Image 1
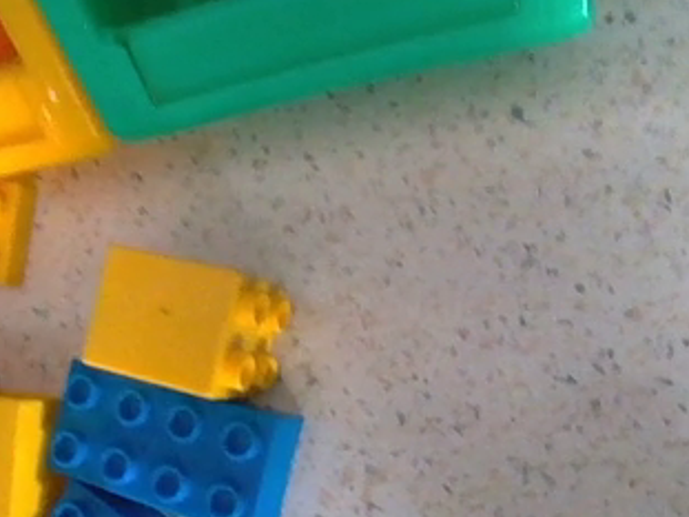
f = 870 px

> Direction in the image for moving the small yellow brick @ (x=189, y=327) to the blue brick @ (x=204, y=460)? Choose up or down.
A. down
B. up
A. down
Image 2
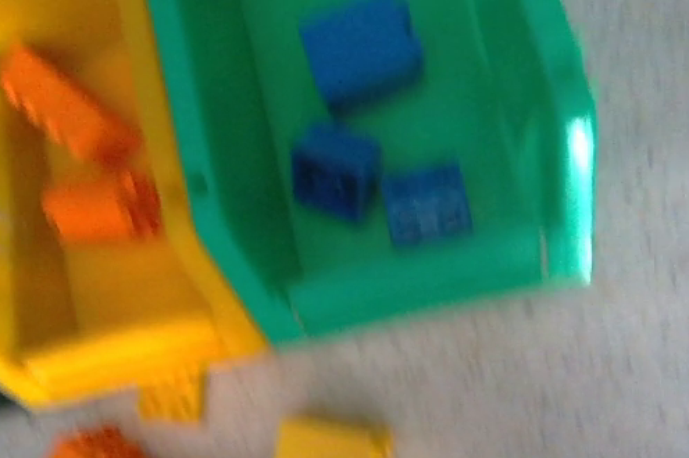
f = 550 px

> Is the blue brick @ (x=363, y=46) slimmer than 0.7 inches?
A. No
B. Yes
A. No
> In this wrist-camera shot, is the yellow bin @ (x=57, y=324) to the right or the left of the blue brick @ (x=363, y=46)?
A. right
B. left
B. left
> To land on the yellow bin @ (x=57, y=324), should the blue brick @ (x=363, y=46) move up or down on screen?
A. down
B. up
A. down
